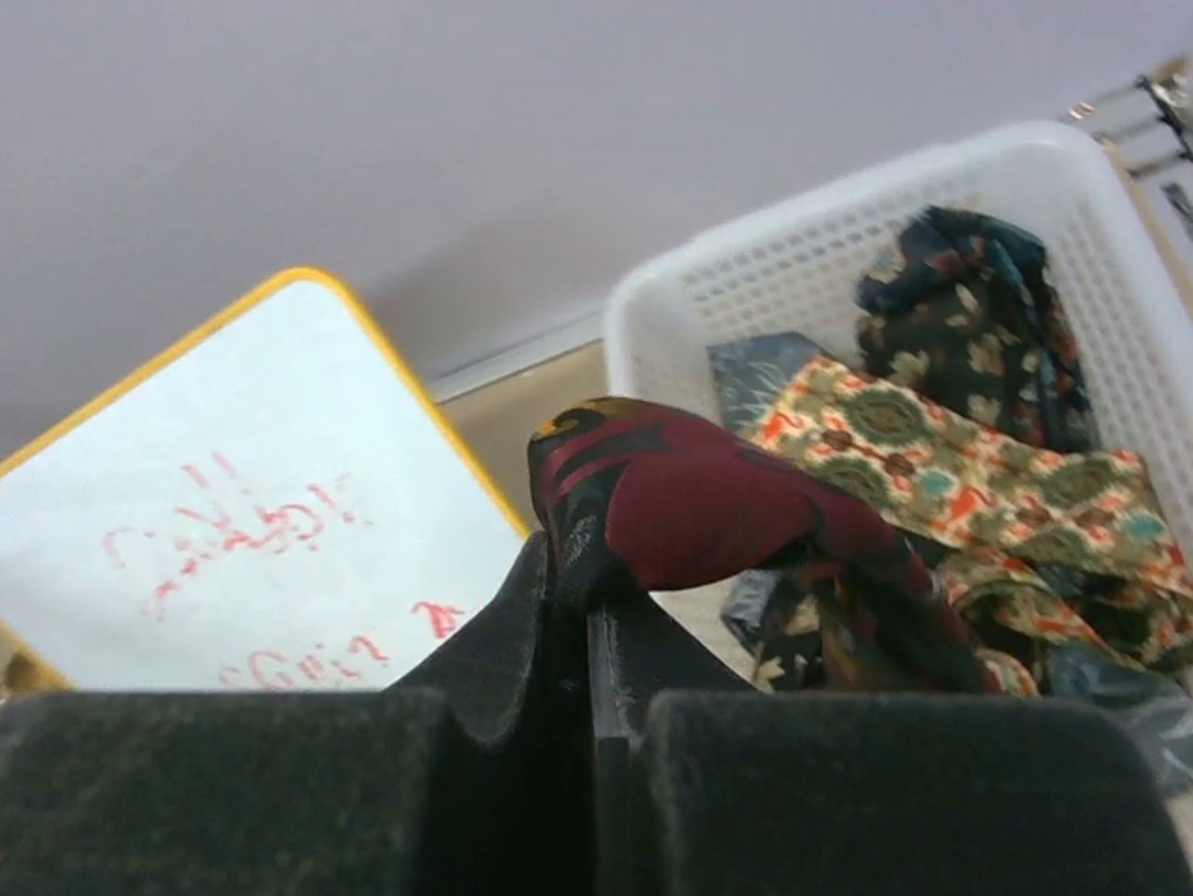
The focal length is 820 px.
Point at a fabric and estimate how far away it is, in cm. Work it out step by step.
Position in the image: (967, 338)
Edge pixels: (871, 268), (1078, 360)
Size in pixels = √((1078 - 871)² + (360 - 268)²) = 227 px
Physical size ≈ 11.7 cm
Depth = focal length · physical size / size in pixels = 820 · 11.7 / 227 = 42.3 cm
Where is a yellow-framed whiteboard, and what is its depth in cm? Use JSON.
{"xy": [250, 533], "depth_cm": 47.4}
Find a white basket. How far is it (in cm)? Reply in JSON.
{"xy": [757, 280], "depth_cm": 48.0}
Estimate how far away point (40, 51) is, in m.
0.35
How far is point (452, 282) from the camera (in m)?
0.54
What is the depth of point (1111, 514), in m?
0.36
